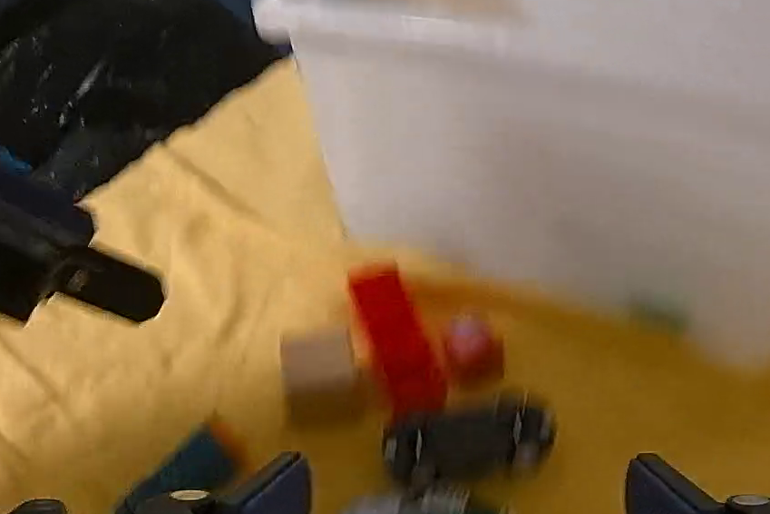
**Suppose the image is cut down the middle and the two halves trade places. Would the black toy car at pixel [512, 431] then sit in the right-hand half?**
no

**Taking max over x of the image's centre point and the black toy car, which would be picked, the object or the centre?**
the object

